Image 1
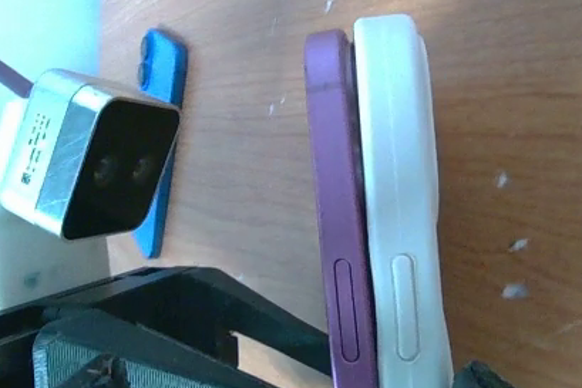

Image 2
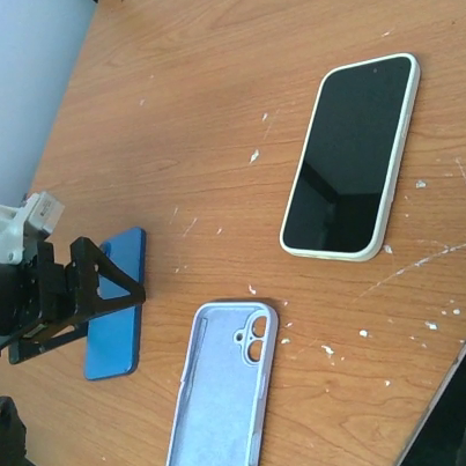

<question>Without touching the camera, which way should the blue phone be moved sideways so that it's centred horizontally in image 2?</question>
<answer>right</answer>
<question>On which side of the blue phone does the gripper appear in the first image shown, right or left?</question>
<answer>right</answer>
